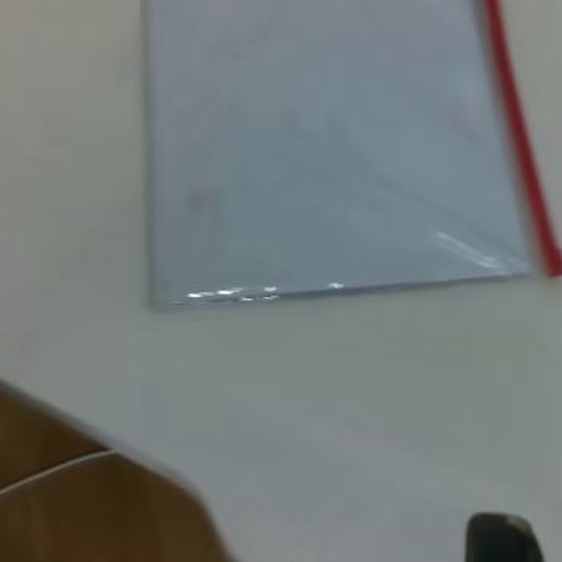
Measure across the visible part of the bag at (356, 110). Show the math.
Actual size ≈ 23.4 cm
Edges: (145, 115), (519, 107)
Size in the image = √((519 - 145)² + (115 - 107)²) = 374 px
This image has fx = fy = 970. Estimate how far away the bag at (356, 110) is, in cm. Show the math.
Distance = focal length × actual size / size in the image = 970 × 23.4 / 374 = 60.7 cm
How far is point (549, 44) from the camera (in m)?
0.647
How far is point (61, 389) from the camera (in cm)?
51.6
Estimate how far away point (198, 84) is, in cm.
61.8
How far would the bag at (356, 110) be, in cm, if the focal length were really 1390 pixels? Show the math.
Distance = focal length × actual size / size in the image = 1390 × 23.4 / 374 = 87.0 cm
